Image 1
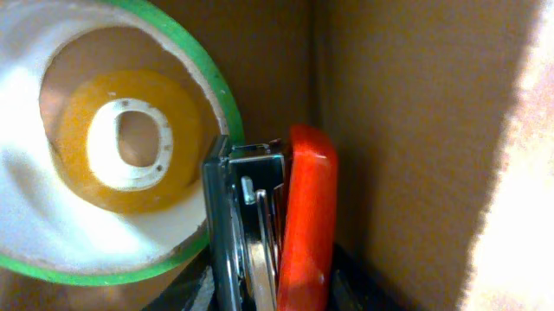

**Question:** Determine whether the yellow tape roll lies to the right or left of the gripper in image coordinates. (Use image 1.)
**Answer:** Left.

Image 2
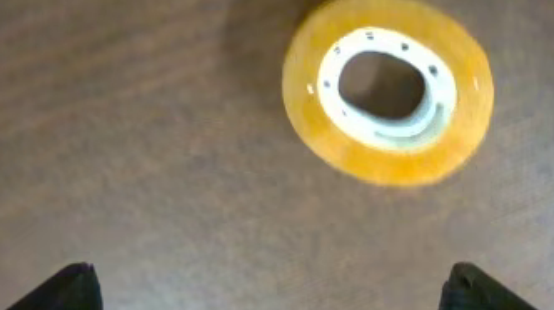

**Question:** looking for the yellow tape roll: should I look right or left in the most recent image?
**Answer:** Right.

